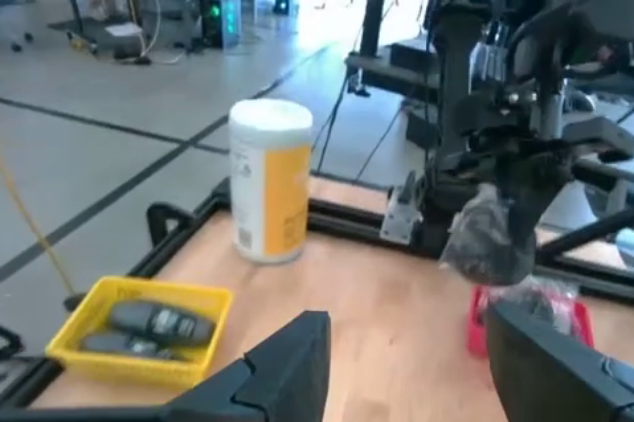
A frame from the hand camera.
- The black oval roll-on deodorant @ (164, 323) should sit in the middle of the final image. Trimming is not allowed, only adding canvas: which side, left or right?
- Left
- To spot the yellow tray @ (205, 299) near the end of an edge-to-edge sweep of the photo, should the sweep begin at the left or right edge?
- Right
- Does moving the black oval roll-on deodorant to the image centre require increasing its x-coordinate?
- Yes
